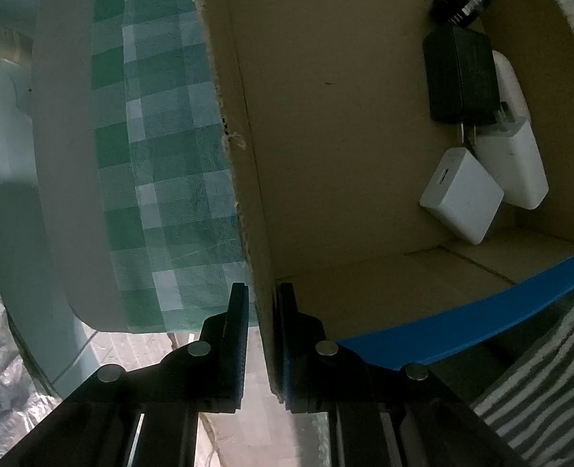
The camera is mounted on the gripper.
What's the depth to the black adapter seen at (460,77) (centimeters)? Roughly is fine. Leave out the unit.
14
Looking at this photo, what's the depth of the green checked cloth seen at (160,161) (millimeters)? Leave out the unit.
173
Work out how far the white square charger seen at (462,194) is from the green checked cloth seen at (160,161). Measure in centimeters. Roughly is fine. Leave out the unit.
20
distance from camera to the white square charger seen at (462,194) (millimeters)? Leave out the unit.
167
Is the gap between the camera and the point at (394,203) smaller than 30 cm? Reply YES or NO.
YES.
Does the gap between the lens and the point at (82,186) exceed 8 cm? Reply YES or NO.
YES.
